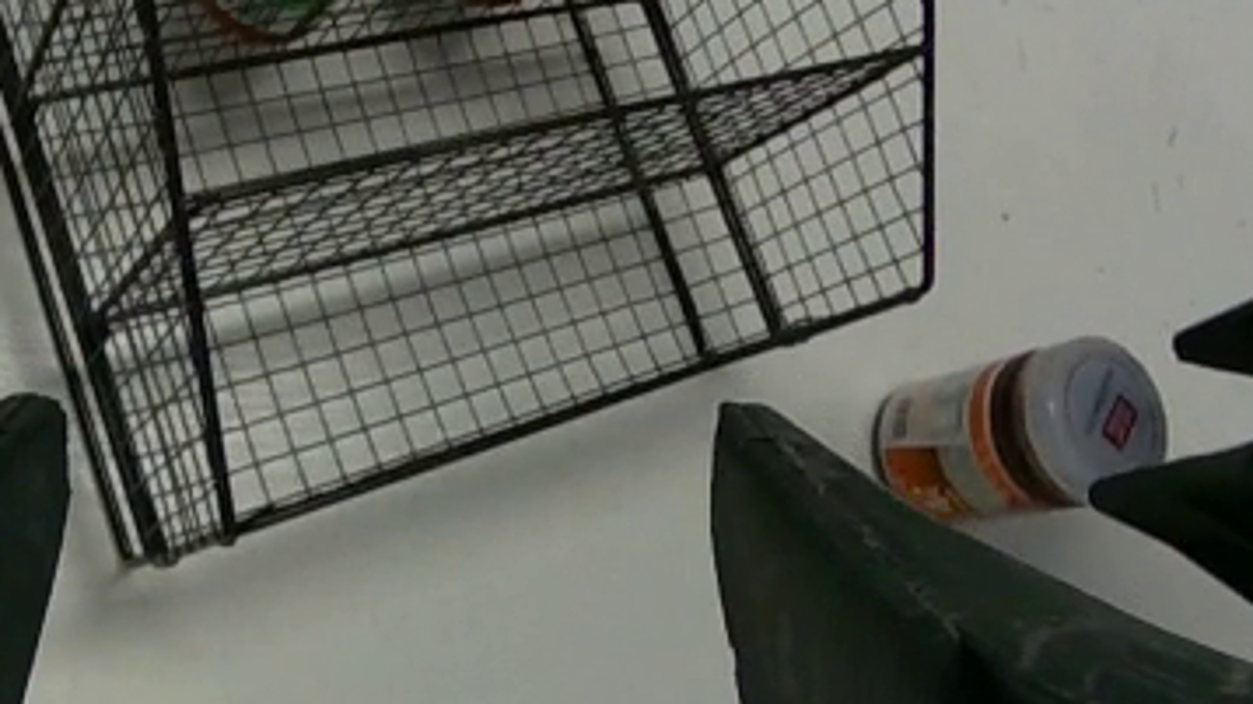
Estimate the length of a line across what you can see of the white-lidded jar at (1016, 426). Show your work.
Actual size ≈ 5.6 cm
Endpoints: (1000, 363), (1039, 508)
Size in pixels = √((1039 − 1000)² + (508 − 363)²) = 150 px
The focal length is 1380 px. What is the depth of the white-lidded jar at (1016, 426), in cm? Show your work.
Depth = focal length × actual size ÷ size in pixels = 1380 × 5.6 ÷ 150 = 51.5 cm
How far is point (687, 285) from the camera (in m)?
0.56
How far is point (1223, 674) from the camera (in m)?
0.08
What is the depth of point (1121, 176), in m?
0.69
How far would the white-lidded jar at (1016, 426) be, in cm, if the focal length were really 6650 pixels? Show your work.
Depth = focal length × actual size ÷ size in pixels = 6650 × 5.6 ÷ 150 = 248.3 cm
